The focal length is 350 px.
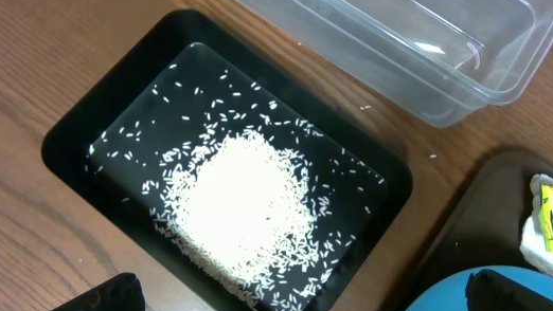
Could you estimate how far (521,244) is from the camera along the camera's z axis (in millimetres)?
289

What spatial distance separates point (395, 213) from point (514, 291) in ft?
0.797

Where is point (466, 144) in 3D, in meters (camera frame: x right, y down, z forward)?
(0.188, -0.011, 0.326)

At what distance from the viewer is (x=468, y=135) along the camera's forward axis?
32.8cm

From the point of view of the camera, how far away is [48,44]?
1.202 feet

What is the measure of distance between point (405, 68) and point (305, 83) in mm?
107

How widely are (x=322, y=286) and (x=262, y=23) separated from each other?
267mm

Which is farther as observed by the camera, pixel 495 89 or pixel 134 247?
pixel 134 247

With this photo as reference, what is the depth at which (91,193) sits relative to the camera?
323mm

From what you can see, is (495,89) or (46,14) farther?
(46,14)

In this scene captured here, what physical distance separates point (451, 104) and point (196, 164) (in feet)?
0.761

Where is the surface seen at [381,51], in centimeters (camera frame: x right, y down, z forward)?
(8.4, -8.3, 27.0)

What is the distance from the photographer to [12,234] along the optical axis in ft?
1.052

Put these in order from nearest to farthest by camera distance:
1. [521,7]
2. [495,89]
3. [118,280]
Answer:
1. [118,280]
2. [495,89]
3. [521,7]

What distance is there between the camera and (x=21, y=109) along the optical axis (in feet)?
1.147

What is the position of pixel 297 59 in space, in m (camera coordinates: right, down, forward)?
(0.022, -0.098, 0.354)

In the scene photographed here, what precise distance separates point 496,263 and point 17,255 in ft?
1.408

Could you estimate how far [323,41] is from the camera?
32.1 cm

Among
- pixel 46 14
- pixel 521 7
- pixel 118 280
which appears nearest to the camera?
pixel 118 280

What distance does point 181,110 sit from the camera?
34.1cm

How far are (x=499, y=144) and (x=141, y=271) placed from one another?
1.178 ft

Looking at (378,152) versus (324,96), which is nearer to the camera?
(378,152)

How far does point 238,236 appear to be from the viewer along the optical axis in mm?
309
